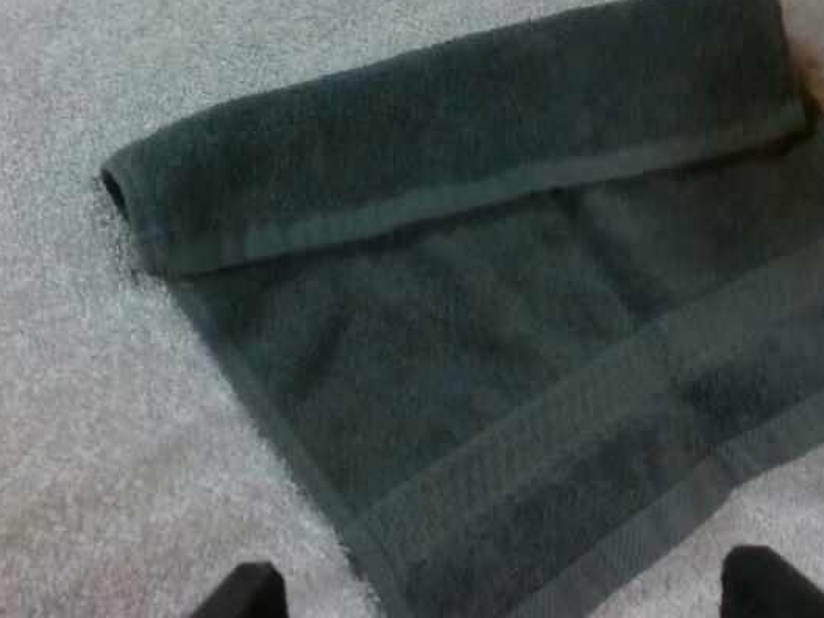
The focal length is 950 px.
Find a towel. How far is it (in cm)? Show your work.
Location: (539, 281)
Endpoints: (419, 52), (675, 544)
Size in pixels = √((675 − 419)² + (544 − 52)²) = 555 px
Real size ≈ 17.9 cm
Distance from the camera = focal length × real size ÷ size in pixels = 950 × 17.9 ÷ 555 = 30.6 cm
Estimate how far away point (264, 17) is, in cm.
29.9
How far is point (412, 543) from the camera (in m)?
0.281
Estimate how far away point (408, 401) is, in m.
0.292
